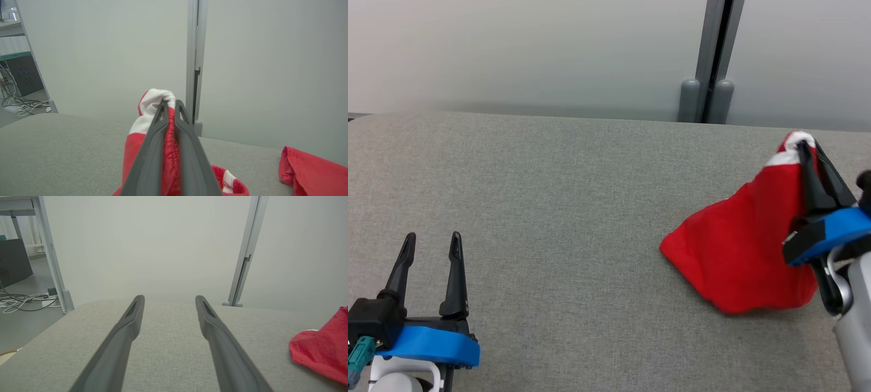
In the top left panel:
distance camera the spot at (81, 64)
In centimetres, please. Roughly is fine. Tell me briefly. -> Relative to the camera, the spot at (81, 64) sits at a depth of 72 centimetres.
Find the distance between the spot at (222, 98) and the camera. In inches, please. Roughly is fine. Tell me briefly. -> From the viewpoint of this photo, the spot at (222, 98) is 22 inches away.
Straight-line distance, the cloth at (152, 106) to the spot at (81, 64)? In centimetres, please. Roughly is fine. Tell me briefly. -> Straight-line distance, the cloth at (152, 106) to the spot at (81, 64): 81 centimetres.
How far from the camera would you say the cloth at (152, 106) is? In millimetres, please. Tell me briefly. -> Relative to the camera, the cloth at (152, 106) sits at a depth of 102 millimetres.
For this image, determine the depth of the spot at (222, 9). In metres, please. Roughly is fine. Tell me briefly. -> Looking through the camera, the spot at (222, 9) is about 0.45 metres away.
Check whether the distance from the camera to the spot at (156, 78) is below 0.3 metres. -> No
